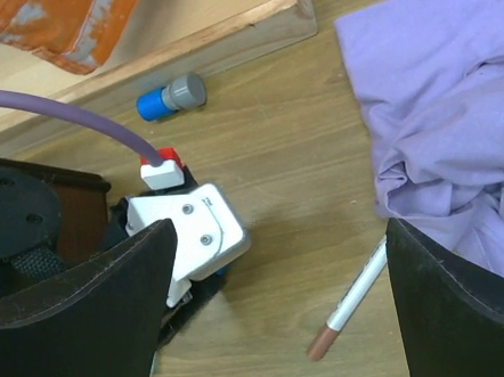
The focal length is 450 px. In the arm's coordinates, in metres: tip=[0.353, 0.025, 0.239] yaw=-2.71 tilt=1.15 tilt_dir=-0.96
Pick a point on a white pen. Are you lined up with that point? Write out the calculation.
White pen: pixel (376, 262)
Spot straight below the gripper: (392, 260)
Gap right in the picture ~ -0.011 m
Gap up in the picture ~ -0.002 m
Picture right, in the arm's axes = (cos(yaw), sin(yaw)) = (cos(-2.71), sin(-2.71)) = (-0.908, -0.418)
Picture up, in the arm's axes = (-sin(yaw), cos(yaw)) = (0.418, -0.908)
Move = gap right * picture right + gap up * picture up = -0.011 * (-0.908, -0.418) + (-0.002) * (0.418, -0.908) = (0.009, 0.006) m
New position = tip + move = (0.353, 0.025) + (0.009, 0.006) = (0.362, 0.031) m
Distance to move = sqrt(0.009**2 + 0.006**2) = 0.011 m
Lined up (within 0.02 m)? 0.011 < 0.02, so yes
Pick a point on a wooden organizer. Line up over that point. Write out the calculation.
Wooden organizer: pixel (224, 3)
Spot straight below the gripper: (392, 260)
Gap right in the picture ~ -0.151 m
Gap up in the picture ~ 0.257 m
Picture right, in the arm's axes = (cos(yaw), sin(yaw)) = (cos(-2.71), sin(-2.71)) = (-0.908, -0.418)
Picture up, in the arm's axes = (-sin(yaw), cos(yaw)) = (0.418, -0.908)
Move = gap right * picture right + gap up * picture up = -0.151 * (-0.908, -0.418) + 0.257 * (0.418, -0.908) = (0.245, -0.170) m
New position = tip + move = (0.353, 0.025) + (0.245, -0.170) = (0.598, -0.145) m
Distance to move = sqrt(0.245**2 + (-0.170)**2) = 0.298 m
Lined up before moving (within 0.02 m)? 0.298 >= 0.02, so no
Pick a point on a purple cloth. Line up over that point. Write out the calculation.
Purple cloth: pixel (503, 78)
Spot straight below the gripper: (392, 260)
Gap right in the picture ~ 0.090 m
Gap up in the picture ~ 0.117 m
Picture right, in the arm's axes = (cos(yaw), sin(yaw)) = (cos(-2.71), sin(-2.71)) = (-0.908, -0.418)
Picture up, in the arm's axes = (-sin(yaw), cos(yaw)) = (0.418, -0.908)
Move = gap right * picture right + gap up * picture up = 0.090 * (-0.908, -0.418) + 0.117 * (0.418, -0.908) = (-0.033, -0.144) m
New position = tip + move = (0.353, 0.025) + (-0.033, -0.144) = (0.320, -0.119) m
Distance to move = sqrt((-0.033)**2 + (-0.144)**2) = 0.148 m
Lined up before moving (within 0.02 m)? 0.148 >= 0.02, so no
